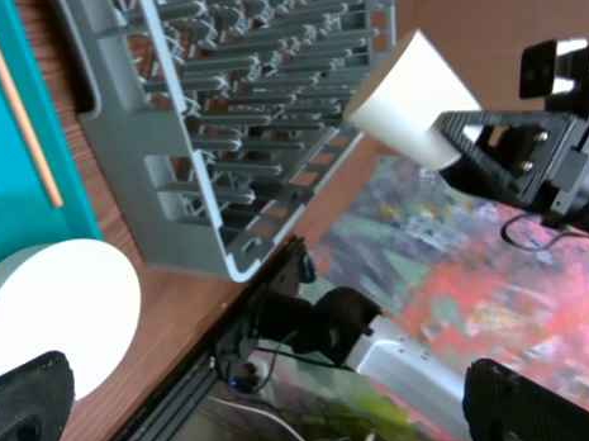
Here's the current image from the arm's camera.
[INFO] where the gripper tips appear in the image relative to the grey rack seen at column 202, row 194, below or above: Below
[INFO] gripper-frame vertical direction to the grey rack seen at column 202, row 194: Down
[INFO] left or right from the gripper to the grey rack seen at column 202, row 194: Left
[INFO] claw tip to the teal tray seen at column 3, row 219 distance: 26.3 cm
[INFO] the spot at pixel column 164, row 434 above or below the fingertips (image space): Below
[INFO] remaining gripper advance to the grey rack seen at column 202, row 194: 21.6 cm
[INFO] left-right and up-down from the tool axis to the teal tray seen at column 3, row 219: Left 18.3 cm / down 4.7 cm
